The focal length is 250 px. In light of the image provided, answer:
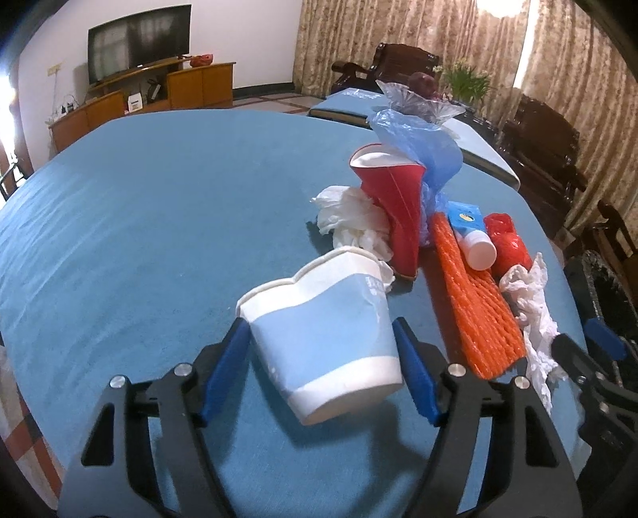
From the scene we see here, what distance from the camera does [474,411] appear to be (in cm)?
5.0

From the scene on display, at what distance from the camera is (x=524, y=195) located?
134.7cm

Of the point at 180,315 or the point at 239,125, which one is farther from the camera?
the point at 239,125

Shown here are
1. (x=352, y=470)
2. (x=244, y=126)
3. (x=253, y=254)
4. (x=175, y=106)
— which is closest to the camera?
(x=352, y=470)

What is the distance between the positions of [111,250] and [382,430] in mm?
251

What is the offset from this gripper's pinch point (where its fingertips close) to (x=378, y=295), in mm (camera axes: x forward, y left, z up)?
(-26, -26, 20)

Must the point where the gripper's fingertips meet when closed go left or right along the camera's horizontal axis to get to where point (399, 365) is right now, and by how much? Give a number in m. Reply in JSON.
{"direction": "right", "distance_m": 0.033}

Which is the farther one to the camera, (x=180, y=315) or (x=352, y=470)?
(x=180, y=315)

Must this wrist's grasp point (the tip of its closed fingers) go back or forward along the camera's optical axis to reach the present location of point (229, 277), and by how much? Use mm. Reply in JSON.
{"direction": "forward", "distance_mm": 31}

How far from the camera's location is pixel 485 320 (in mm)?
134

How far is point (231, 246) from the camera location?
0.181 m

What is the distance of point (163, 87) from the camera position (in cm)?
165.9

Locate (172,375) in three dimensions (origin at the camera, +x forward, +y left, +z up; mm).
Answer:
(64, 49, -38)

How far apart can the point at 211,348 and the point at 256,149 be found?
0.978ft

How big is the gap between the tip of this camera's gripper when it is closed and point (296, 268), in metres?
0.055

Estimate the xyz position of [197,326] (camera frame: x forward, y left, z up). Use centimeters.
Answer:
(13.4, 7.6, -4.0)

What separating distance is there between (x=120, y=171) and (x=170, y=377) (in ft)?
1.187

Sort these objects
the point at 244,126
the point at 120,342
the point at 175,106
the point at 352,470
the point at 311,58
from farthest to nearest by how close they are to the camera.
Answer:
the point at 311,58
the point at 175,106
the point at 244,126
the point at 120,342
the point at 352,470

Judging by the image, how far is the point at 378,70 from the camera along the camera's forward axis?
205.8 cm

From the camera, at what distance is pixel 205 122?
39.4 centimetres

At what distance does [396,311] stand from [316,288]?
0.073m

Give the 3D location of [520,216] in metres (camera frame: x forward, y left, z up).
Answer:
(0.295, -0.324, 0.074)

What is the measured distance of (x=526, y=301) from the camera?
0.143 metres

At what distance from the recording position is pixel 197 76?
1.745 m

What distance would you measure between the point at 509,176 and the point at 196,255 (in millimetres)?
680

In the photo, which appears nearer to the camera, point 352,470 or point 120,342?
point 352,470

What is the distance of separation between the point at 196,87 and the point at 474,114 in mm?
2693
